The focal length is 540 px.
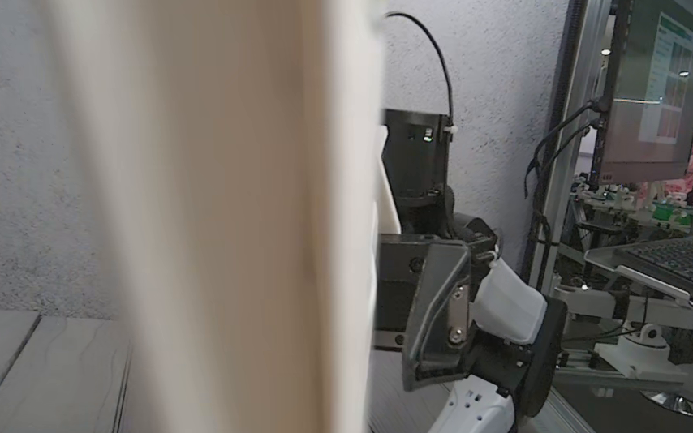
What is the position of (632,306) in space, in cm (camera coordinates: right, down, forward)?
(39.6, 12.0, 77.5)

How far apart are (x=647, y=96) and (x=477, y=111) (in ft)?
0.618

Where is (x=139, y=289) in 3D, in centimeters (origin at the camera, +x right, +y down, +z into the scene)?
(-2.5, 0.8, 6.4)

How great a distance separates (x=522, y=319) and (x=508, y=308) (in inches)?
0.92

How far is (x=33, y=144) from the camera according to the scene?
0.667 meters

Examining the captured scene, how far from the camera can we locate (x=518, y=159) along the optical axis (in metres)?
0.745

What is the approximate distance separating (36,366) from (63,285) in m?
0.110

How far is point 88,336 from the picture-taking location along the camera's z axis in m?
0.714

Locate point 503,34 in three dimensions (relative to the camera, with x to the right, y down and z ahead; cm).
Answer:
(19.6, -21.2, 70.8)

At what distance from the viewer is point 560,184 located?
714 millimetres

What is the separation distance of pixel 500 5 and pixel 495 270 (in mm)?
335

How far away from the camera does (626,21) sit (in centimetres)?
56.5

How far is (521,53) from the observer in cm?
71.5

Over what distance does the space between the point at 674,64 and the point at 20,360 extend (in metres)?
0.897

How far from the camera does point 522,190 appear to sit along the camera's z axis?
2.477ft

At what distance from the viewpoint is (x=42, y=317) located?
0.713 meters

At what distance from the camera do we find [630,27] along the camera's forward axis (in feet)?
1.874

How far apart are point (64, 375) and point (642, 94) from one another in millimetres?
783
